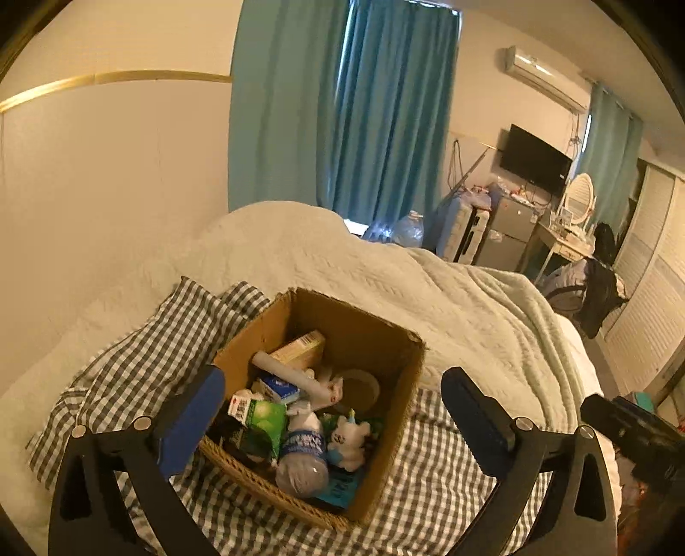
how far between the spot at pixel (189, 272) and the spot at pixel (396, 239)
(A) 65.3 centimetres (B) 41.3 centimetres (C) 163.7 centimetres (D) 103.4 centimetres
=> C
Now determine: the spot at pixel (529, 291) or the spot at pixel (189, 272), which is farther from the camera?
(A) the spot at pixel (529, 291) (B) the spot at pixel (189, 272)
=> A
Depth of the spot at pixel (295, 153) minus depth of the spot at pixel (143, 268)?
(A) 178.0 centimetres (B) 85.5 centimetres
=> B
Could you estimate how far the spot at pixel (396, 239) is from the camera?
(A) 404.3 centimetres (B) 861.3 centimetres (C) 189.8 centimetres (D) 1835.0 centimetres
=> C
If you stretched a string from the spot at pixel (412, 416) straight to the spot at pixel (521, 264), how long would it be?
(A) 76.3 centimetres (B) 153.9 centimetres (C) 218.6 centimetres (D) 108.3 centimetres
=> C
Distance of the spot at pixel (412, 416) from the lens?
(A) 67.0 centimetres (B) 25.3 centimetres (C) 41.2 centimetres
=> C
